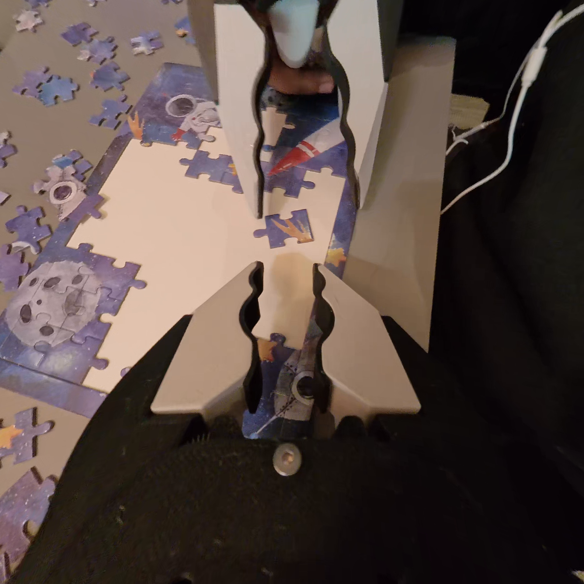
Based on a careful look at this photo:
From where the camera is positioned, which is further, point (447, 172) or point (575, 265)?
point (447, 172)

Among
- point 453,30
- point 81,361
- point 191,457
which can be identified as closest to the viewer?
point 191,457

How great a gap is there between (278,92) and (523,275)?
240mm

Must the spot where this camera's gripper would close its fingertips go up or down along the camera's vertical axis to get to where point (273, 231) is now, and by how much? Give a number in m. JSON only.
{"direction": "up", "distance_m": 0.030}

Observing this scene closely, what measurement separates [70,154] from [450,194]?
12.56 inches

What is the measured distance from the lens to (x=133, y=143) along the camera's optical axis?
21.1cm

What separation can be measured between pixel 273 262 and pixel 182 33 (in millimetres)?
280

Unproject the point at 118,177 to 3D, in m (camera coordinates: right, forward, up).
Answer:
(-0.142, 0.200, 0.094)

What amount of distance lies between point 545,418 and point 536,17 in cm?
32.7

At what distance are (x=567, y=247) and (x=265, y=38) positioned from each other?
18.6 cm

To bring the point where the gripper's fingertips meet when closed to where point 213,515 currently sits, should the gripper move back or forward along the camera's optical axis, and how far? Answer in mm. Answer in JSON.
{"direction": "back", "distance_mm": 110}

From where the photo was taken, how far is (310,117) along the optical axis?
213mm

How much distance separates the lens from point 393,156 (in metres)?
0.197

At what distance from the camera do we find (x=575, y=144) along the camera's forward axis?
0.402 feet

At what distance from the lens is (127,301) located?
0.167 metres

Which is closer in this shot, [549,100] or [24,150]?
[549,100]

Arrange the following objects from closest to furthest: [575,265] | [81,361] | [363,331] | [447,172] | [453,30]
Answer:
[363,331] < [575,265] < [81,361] < [447,172] < [453,30]

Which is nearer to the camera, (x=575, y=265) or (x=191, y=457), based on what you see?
(x=191, y=457)

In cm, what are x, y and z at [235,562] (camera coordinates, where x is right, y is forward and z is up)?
(-0.9, 3.8, -4.2)

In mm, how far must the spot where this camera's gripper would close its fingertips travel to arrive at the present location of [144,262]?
109

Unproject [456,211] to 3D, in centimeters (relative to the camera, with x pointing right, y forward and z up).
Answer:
(12.4, 18.5, 6.1)

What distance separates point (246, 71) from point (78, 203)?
0.163m

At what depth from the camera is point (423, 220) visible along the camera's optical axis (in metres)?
0.179

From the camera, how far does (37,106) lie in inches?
9.07

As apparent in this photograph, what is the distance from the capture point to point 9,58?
0.254 metres

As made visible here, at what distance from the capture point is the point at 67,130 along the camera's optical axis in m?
0.220

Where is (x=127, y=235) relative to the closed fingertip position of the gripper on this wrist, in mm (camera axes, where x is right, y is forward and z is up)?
(-123, 30, 27)
